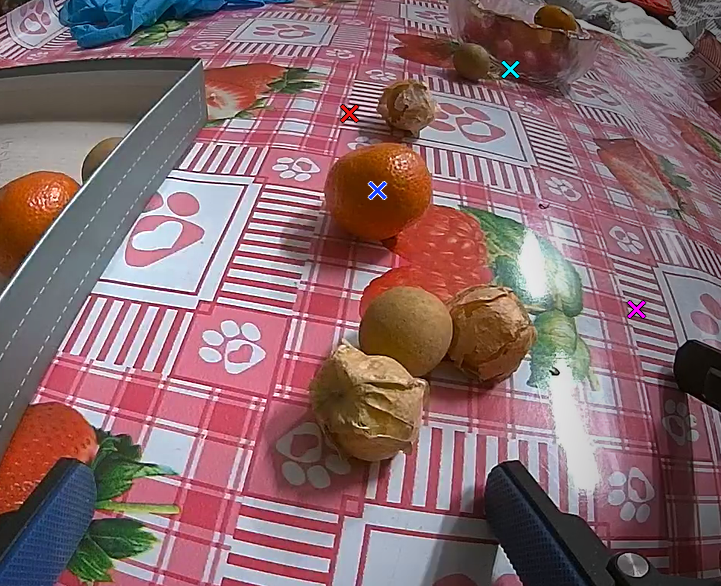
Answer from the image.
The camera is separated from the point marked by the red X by 9.4 inches.
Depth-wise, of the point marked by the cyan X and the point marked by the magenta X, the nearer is the point marked by the magenta X.
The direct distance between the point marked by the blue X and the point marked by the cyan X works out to 9.2 inches.
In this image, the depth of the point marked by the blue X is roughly 5.9 inches.
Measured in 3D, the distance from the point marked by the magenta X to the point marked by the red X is 6.6 inches.
